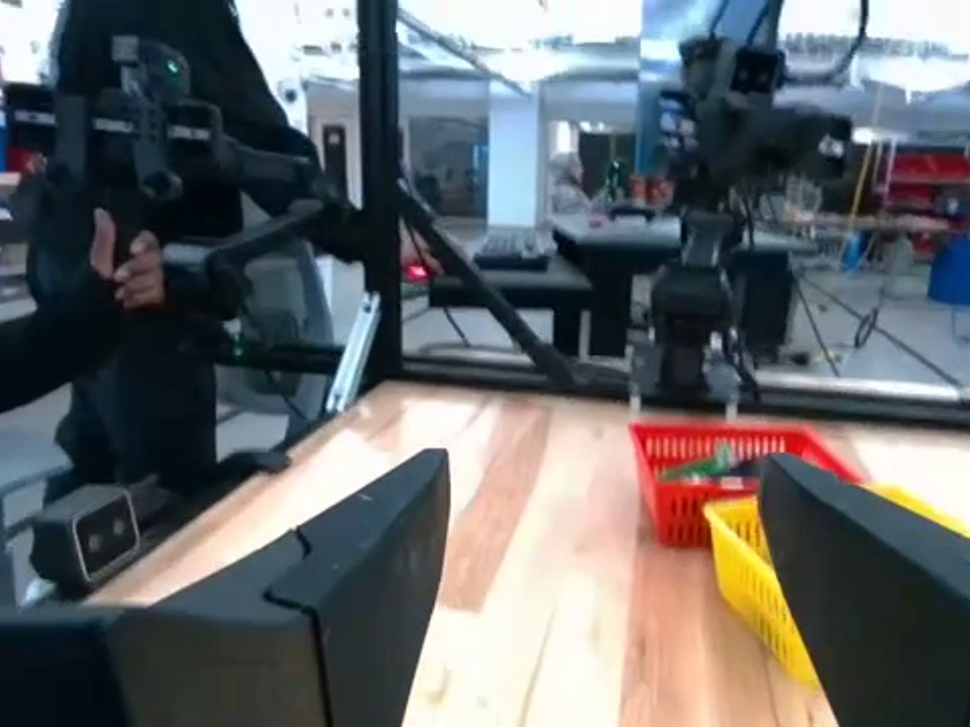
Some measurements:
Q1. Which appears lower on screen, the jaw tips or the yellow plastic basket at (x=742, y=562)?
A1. The yellow plastic basket at (x=742, y=562)

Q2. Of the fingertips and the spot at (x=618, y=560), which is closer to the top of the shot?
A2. The fingertips

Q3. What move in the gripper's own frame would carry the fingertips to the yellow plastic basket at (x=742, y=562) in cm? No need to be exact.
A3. Right 10 cm; down 18 cm; forward 22 cm

